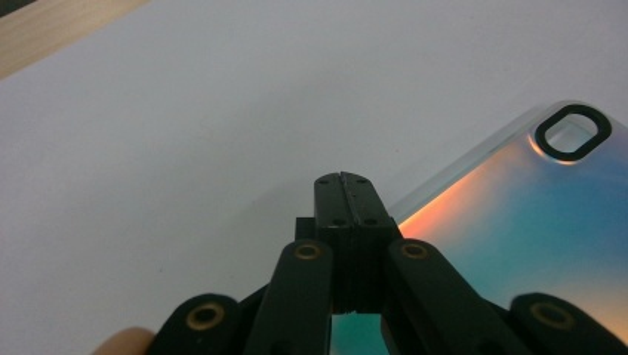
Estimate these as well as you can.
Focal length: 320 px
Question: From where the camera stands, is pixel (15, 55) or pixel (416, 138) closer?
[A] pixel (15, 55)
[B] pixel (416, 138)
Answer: B

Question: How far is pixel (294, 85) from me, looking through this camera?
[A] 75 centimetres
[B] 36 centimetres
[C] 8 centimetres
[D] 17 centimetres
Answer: D

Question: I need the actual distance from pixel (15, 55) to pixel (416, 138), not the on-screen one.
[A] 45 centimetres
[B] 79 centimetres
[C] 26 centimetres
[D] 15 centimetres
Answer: C

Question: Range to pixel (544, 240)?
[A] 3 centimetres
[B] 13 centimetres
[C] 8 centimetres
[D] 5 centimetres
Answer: B

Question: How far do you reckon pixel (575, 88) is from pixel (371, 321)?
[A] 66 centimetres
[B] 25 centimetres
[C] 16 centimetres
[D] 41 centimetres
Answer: C

